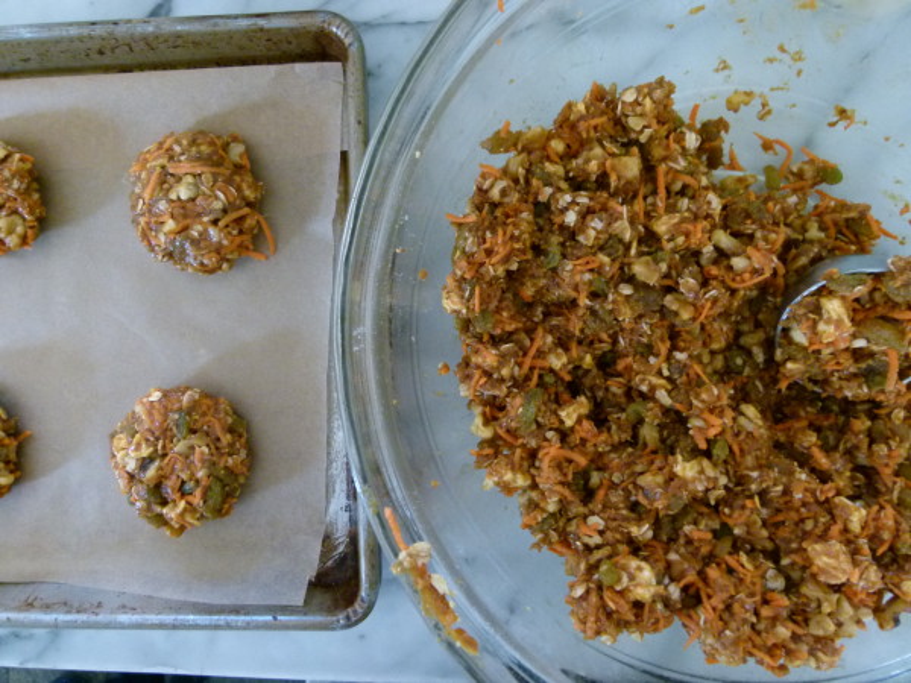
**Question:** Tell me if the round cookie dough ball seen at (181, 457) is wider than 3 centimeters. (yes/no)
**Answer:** Yes

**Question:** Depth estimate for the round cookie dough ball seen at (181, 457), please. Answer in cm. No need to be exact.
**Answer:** 41

